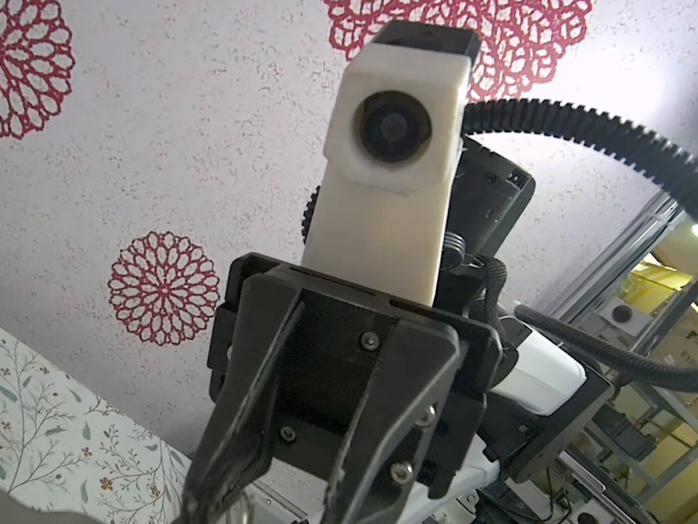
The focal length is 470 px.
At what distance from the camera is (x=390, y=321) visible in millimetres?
169

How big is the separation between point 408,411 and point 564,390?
38.3 cm

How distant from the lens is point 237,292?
7.26 inches

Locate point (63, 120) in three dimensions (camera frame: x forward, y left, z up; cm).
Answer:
(59.2, 38.9, 18.4)

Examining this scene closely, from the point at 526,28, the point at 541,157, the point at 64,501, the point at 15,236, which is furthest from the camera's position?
the point at 541,157

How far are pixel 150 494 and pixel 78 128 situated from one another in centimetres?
47.2

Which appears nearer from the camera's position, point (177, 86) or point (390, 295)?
point (390, 295)

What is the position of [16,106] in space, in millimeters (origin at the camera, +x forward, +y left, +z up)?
(572, 446, 201)

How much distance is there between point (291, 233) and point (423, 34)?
0.562 metres

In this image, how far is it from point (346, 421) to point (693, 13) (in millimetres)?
832

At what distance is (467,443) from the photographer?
18.8 cm

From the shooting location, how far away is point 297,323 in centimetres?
16.8

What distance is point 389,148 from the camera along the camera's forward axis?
152mm

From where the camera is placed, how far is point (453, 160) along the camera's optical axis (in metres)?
0.153

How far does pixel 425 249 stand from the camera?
176 millimetres

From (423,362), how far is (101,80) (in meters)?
0.622

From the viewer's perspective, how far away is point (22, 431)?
18.08 inches

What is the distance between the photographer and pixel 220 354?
0.177 meters

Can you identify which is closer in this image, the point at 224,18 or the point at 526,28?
the point at 224,18

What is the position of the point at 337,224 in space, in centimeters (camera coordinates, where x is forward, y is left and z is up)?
(17.8, 0.6, 1.3)

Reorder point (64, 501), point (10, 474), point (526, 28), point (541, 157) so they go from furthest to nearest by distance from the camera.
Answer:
point (541, 157)
point (526, 28)
point (64, 501)
point (10, 474)

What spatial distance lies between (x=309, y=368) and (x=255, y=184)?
53.4 cm

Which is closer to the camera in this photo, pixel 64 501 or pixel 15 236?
pixel 64 501
